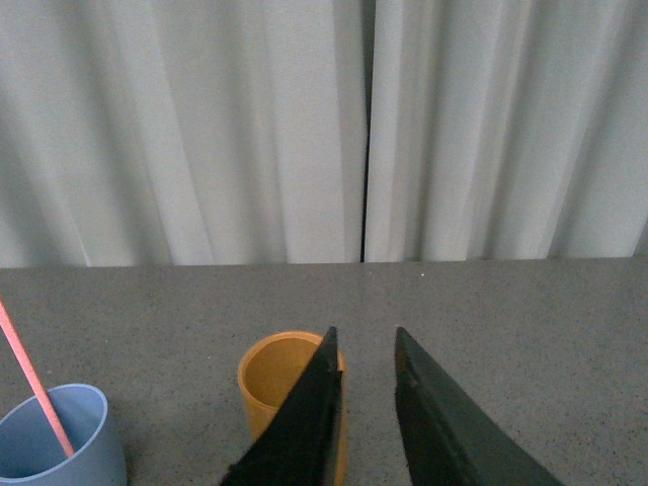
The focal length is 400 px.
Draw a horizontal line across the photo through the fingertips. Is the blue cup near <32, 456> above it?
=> No.
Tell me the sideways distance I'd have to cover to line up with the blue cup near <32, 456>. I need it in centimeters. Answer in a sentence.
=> Centering the tool tip on the blue cup near <32, 456> calls for a sideways translation of 23.5 cm left.
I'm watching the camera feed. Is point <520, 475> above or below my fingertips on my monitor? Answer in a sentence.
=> Point <520, 475> appears below the fingertips in the photo.
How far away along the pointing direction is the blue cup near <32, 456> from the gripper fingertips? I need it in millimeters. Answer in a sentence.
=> The blue cup near <32, 456> lies ahead of the gripper tips, along the gripper axis, by 111 mm.
